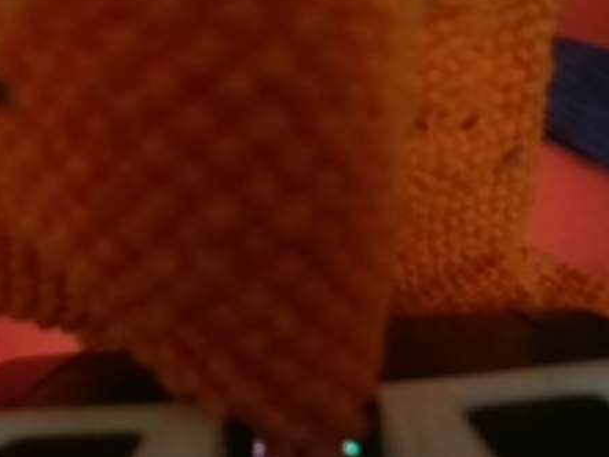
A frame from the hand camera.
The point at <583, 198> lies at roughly twenty centimetres from the camera.
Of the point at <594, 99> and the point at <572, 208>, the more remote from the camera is the point at <572, 208>.
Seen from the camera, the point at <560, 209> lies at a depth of twenty centimetres.
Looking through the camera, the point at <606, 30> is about eighteen centimetres away.
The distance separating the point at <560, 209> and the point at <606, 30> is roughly eight centimetres.
